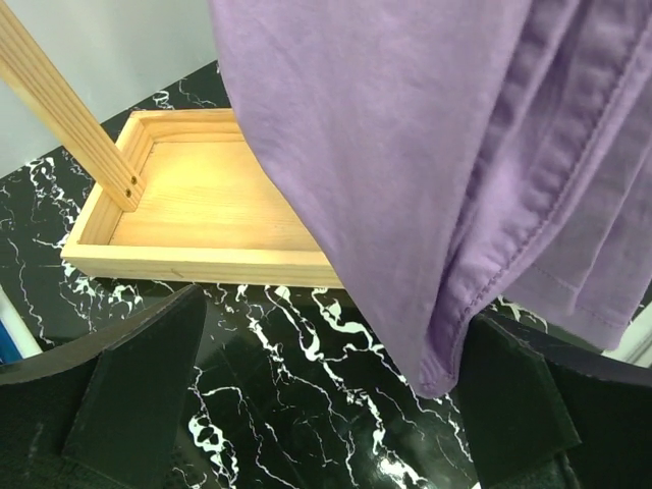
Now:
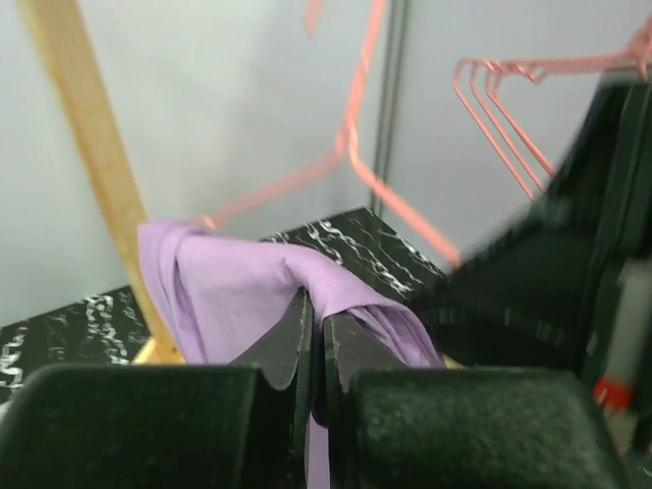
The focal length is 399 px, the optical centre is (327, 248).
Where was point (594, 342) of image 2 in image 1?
moved
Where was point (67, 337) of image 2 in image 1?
[13, 207]
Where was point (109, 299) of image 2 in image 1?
[51, 160]
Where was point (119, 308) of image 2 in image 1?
[65, 167]
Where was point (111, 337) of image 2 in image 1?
[61, 198]
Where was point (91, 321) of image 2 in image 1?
[36, 186]
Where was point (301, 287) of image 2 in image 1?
moved
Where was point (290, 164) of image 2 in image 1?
out of view
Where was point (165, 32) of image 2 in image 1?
out of view
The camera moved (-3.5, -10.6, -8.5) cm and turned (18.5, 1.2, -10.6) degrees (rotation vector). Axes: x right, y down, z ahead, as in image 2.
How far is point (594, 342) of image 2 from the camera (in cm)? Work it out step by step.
Match in image 1: it moved, so can't triangulate
Estimated depth ≈ 10.2 cm
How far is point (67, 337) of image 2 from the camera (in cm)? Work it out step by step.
Match in image 1: (13, 207)
Lens distortion: small
Without the rotation = (13, 207) rotated by (-18.5, -1.2, 10.6) degrees = (2, 277)
Shift in x = 2 − 67 = -65 px
Pixels from centre = 2 − 327 = -325 px
Depth = (focal length × move right − pixels from centre × move ahead) ÷ shift = (399 × (-3.5) − (-325) × (-8.5)) ÷ (-65) = (-1396.5 − 2762.5) ÷ (-65) = -4159 ÷ (-65) = 64.0 cm
